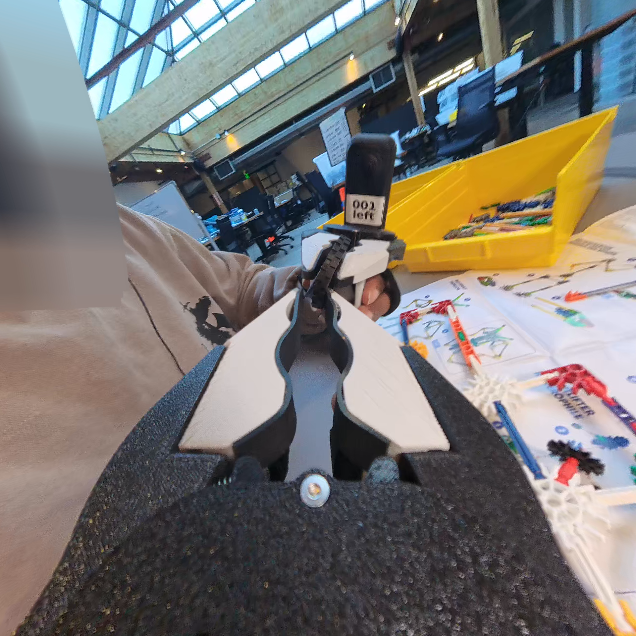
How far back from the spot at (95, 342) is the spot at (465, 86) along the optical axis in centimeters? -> Roughly 281.9 cm.
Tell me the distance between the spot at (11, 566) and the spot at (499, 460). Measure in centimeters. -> They're about 23.8 cm apart.
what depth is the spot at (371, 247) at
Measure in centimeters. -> About 20.4 cm from the camera.
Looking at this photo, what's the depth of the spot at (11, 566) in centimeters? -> The camera is 14.0 cm from the spot at (11, 566).
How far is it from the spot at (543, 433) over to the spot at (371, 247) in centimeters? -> They're about 16.7 cm apart.
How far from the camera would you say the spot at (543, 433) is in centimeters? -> Around 17.0 cm.
